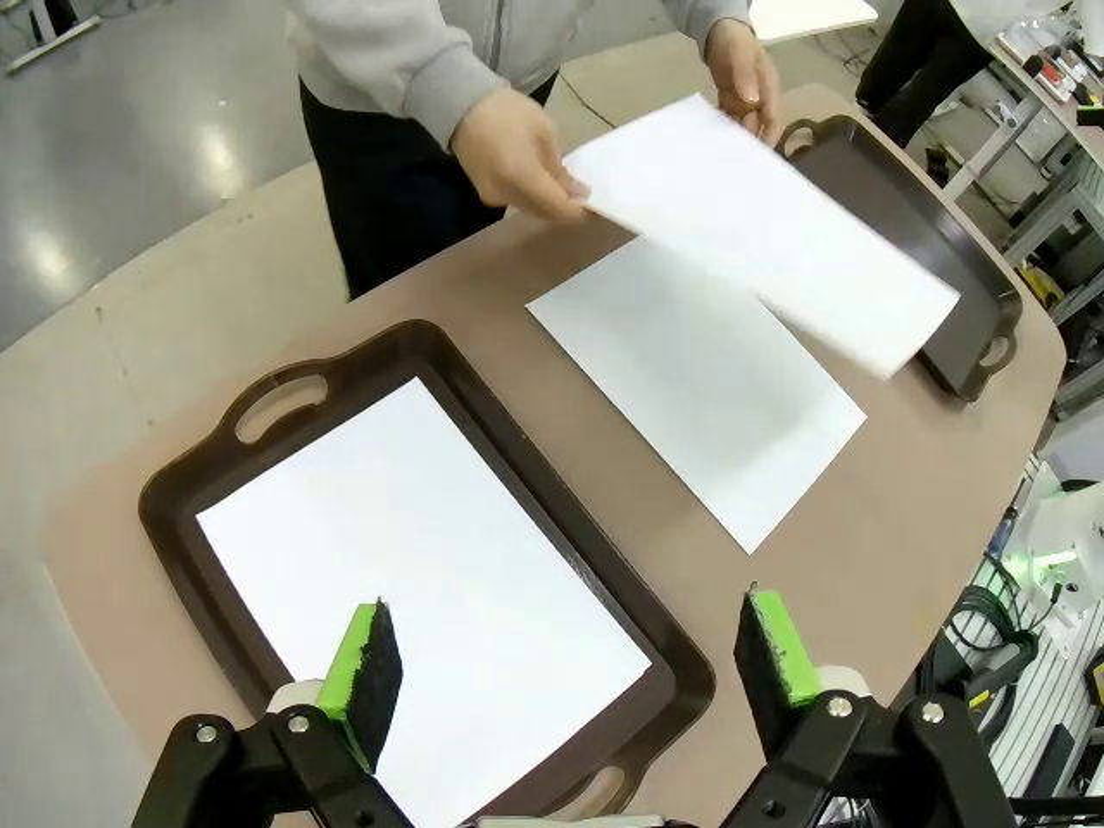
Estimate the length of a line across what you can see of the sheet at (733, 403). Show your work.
Actual size ≈ 29.3 cm
Edges: (603, 259), (808, 485)
Size in pixels = √((808 - 603)² + (485 - 259)²) = 305 px
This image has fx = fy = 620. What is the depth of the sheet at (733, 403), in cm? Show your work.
Distance from the camera = focal length × actual size / size in pixels = 620 × 29.3 / 305 = 59.6 cm
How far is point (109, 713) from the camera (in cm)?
100.1
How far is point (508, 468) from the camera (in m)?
0.49
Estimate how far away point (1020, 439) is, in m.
0.64
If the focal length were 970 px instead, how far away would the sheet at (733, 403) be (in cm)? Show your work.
Distance from the camera = focal length × actual size / size in pixels = 970 × 29.3 / 305 = 93.2 cm
